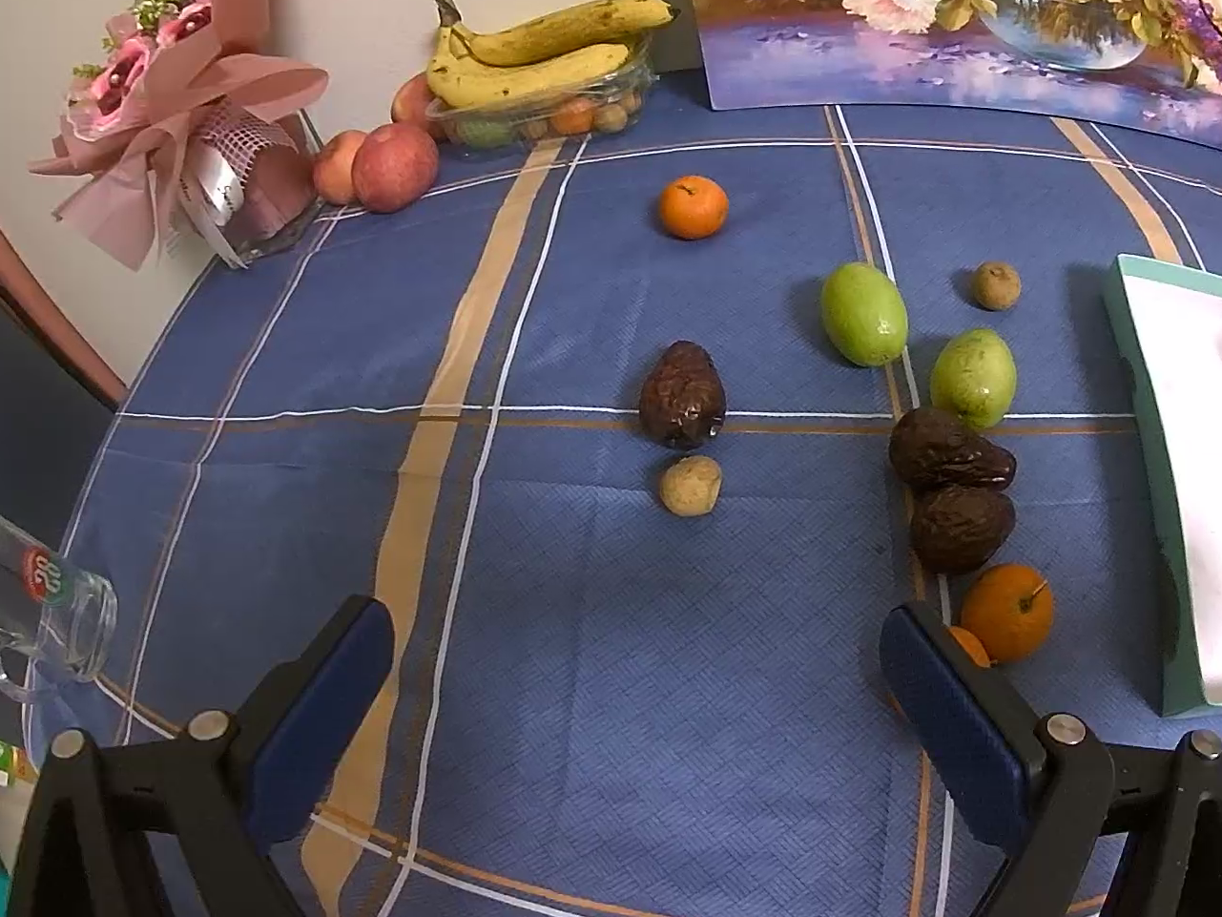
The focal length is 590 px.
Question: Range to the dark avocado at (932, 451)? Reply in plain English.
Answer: Around 19.9cm.

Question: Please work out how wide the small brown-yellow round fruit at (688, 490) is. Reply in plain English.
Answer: roughly 2.4cm

